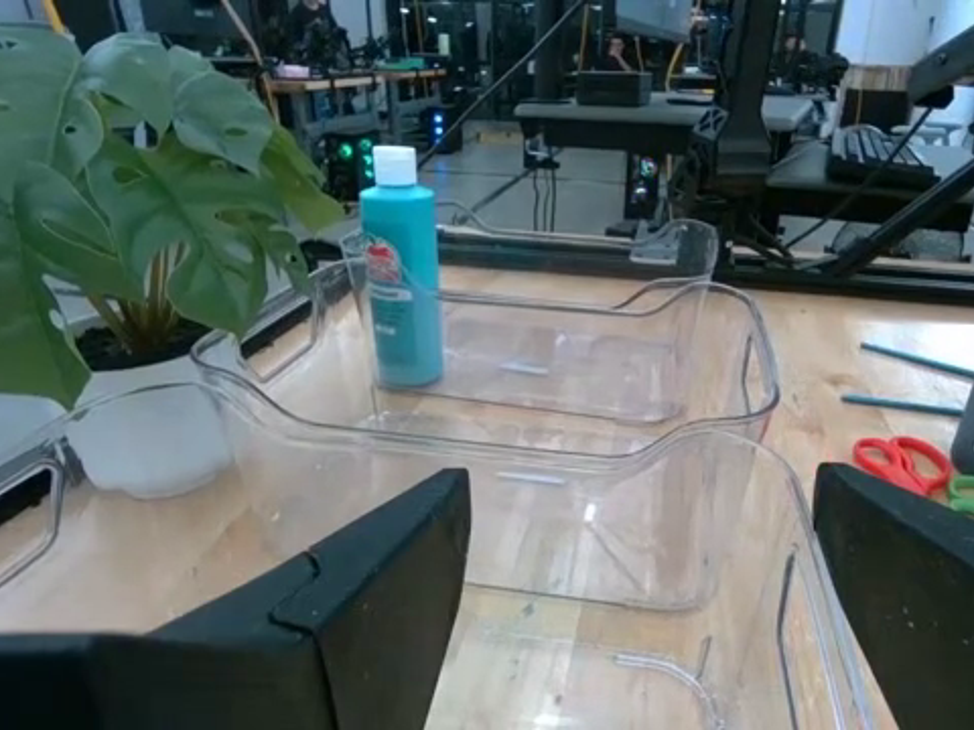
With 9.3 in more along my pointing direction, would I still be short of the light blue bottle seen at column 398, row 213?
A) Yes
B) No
A

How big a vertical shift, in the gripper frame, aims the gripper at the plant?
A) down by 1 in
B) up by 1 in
B

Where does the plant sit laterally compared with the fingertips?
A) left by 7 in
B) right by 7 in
A

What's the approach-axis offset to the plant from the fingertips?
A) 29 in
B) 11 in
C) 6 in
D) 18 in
C

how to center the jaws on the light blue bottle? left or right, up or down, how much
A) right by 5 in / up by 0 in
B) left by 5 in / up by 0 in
B

